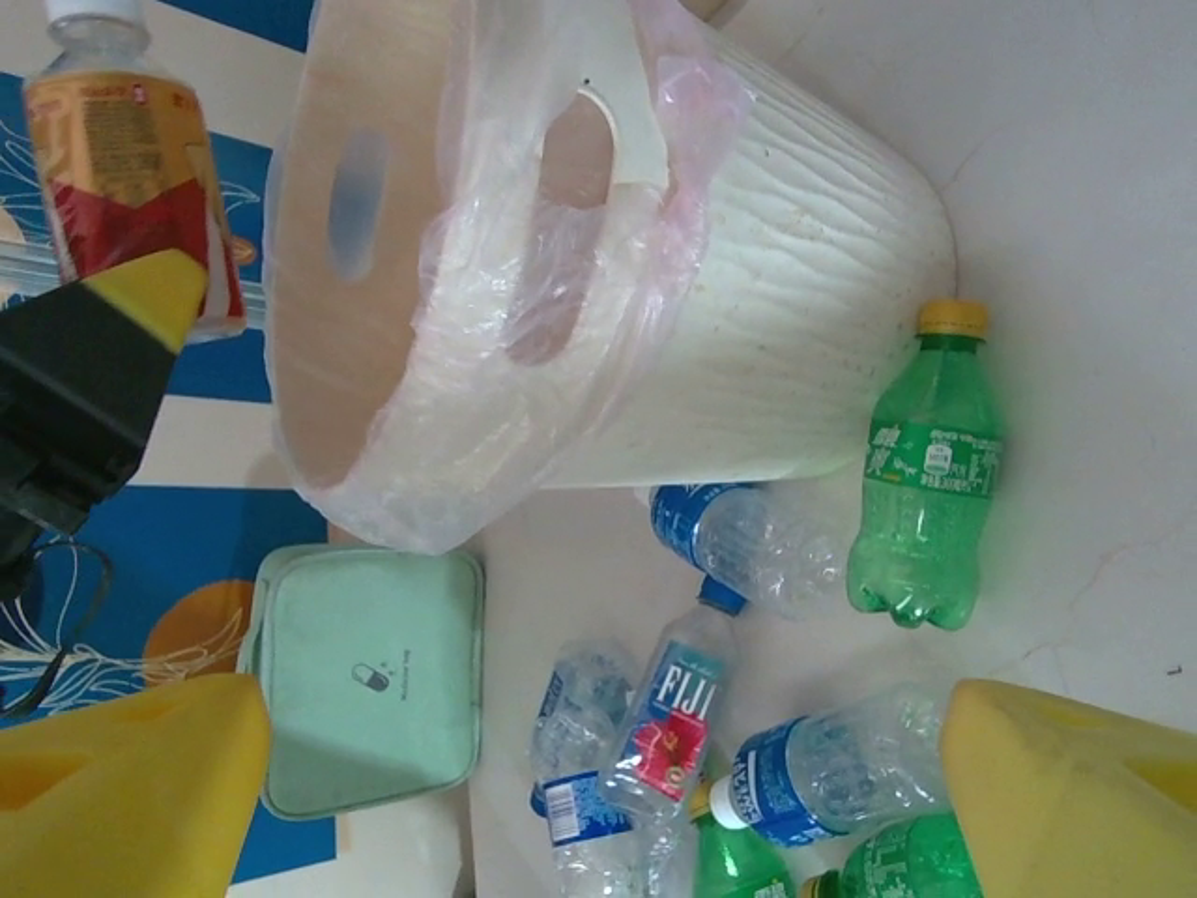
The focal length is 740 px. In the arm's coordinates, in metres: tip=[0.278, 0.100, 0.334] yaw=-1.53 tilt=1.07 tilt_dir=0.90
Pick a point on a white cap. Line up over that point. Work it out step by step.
White cap: at (724, 814)
Where the gripper would land: right of the picture
Gap right in the picture: about -0.261 m
Gap up in the picture: about -0.135 m
Picture right, in the arm's axes = (cos(yaw), sin(yaw)) = (cos(-1.53), sin(-1.53)) = (0.041, -0.999)
Picture up, in the arm's axes = (-sin(yaw), cos(yaw)) = (0.999, 0.041)
Move = gap right * picture right + gap up * picture up = -0.261 * (0.041, -0.999) + (-0.135) * (0.999, 0.041) = (-0.146, 0.255) m
Goal = tip + move = (0.278, 0.100) + (-0.146, 0.255) = (0.132, 0.355) m
Length of the move = sqrt((-0.146)^2 + 0.255^2) = 0.294 m
Lined up already (within 0.02 m)? 0.294 >= 0.02, so no
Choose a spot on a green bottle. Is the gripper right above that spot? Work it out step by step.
Green bottle: at (917, 859)
Where the gripper would land: right of the picture
Gap right in the picture: about -0.127 m
Gap up in the picture: about -0.118 m
Picture right, in the arm's axes = (cos(yaw), sin(yaw)) = (cos(-1.53), sin(-1.53)) = (0.041, -0.999)
Picture up, in the arm's axes = (-sin(yaw), cos(yaw)) = (0.999, 0.041)
Move = gap right * picture right + gap up * picture up = -0.127 * (0.041, -0.999) + (-0.118) * (0.999, 0.041) = (-0.123, 0.122) m
Goal = tip + move = (0.278, 0.100) + (-0.123, 0.122) = (0.155, 0.222) m
Length of the move = sqrt((-0.123)^2 + 0.122^2) = 0.173 m
Lined up (within 0.02 m)? 0.173 >= 0.02, so no
